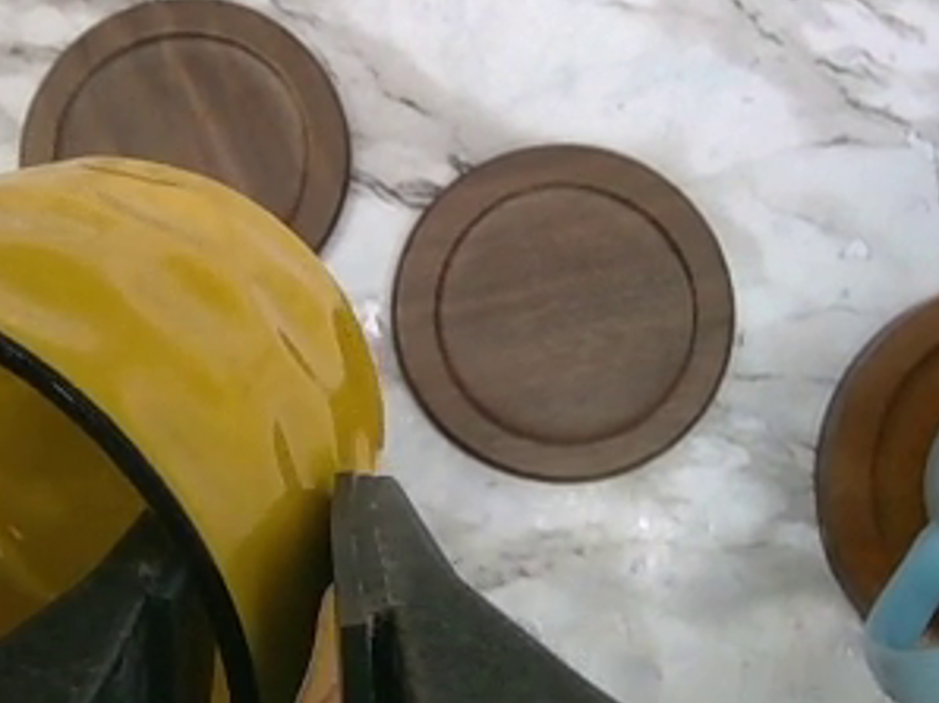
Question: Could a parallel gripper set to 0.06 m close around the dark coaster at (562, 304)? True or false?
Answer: False.

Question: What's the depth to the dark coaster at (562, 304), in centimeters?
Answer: 32.8 cm.

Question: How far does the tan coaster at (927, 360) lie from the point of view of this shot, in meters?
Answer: 0.318 m.

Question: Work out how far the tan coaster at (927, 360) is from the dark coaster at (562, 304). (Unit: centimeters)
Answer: 9.5 cm.

